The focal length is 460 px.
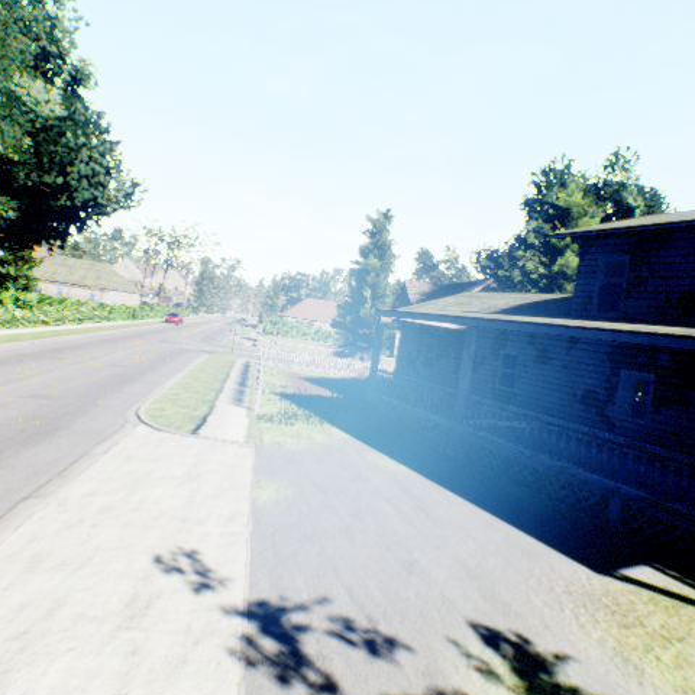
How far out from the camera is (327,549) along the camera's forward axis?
762 cm

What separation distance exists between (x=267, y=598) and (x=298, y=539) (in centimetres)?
172

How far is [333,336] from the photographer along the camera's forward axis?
77944mm

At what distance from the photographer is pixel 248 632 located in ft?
17.8

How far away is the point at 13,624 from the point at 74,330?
3370cm

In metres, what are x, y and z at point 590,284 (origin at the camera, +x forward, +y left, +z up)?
(16.69, -8.65, 2.30)

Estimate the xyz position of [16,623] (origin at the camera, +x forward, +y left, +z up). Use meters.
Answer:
(4.86, 3.40, -2.81)

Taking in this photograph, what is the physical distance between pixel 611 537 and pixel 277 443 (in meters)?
8.18

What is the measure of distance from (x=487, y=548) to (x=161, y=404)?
35.7 ft

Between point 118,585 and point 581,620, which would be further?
point 581,620

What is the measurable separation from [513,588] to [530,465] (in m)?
5.66

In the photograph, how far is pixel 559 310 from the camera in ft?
64.3

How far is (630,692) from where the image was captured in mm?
5539

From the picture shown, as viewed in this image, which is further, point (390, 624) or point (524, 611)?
point (524, 611)

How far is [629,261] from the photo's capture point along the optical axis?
51.2 feet

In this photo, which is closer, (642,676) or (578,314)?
(642,676)

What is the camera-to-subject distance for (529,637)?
6226 millimetres

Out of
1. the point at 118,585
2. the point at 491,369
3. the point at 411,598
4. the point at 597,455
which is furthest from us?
the point at 491,369

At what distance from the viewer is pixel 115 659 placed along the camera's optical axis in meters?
4.64

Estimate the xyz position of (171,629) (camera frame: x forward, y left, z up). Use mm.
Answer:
(5206, 1921, -3042)

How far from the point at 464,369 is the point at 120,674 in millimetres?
11930

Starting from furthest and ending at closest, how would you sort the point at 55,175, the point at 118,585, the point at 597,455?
the point at 55,175
the point at 597,455
the point at 118,585

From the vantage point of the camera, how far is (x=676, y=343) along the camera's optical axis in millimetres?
9672
